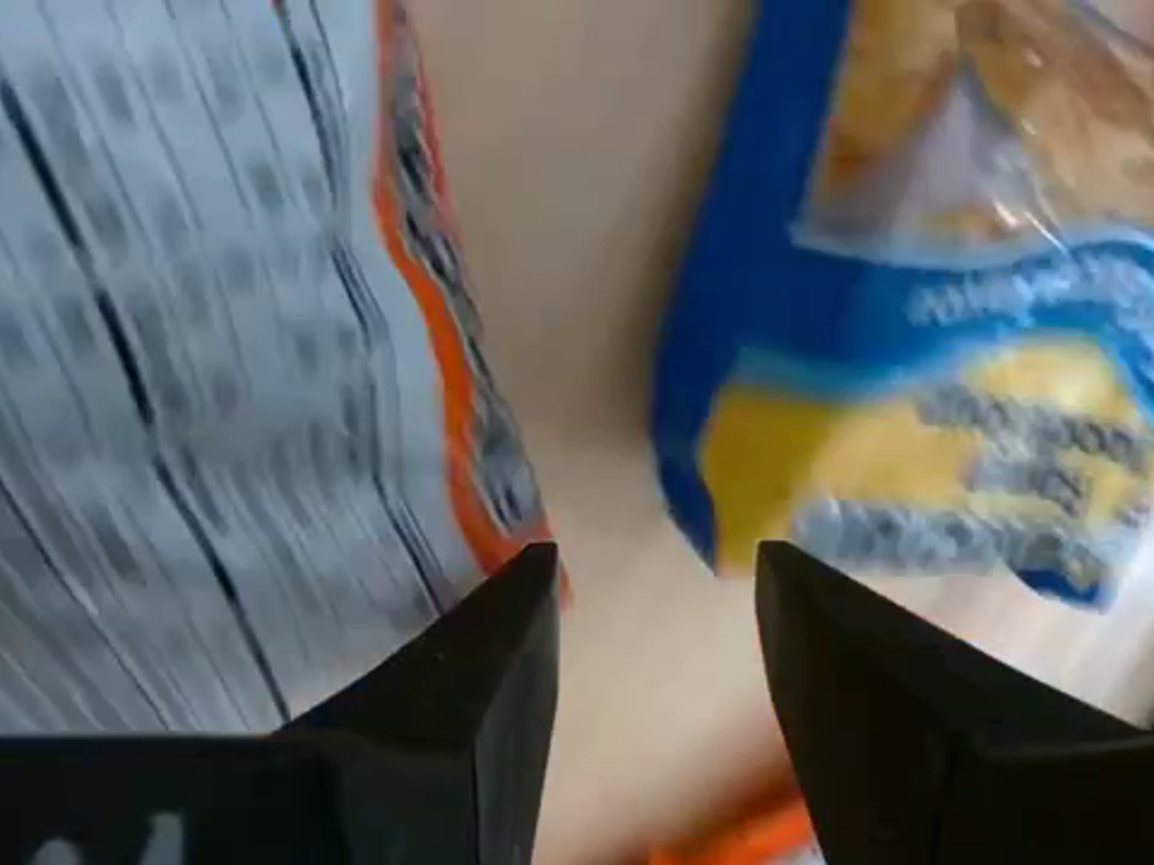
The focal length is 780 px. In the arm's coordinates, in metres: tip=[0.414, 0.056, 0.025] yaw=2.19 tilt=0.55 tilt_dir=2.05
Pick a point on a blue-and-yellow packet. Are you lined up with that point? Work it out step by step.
Blue-and-yellow packet: pixel (960, 339)
Spot straight below the gripper: (549, 471)
Gap right in the image ~ 0.044 m
Gap up in the image ~ 0.029 m
Image right, in the arm's axes = (cos(yaw), sin(yaw)) = (cos(2.19), sin(2.19)) = (-0.580, 0.814)
Image up, in the arm's axes = (-sin(yaw), cos(yaw)) = (-0.814, -0.580)
Move = gap right * image right + gap up * image up = 0.044 * (-0.580, 0.814) + 0.029 * (-0.814, -0.580) = (-0.049, 0.019) m
New position = tip + move = (0.414, 0.056) + (-0.049, 0.019) = (0.365, 0.075) m
Distance to move = sqrt((-0.049)**2 + 0.019**2) = 0.053 m
Lined up (within 0.02 m)? 0.053 >= 0.02, so no
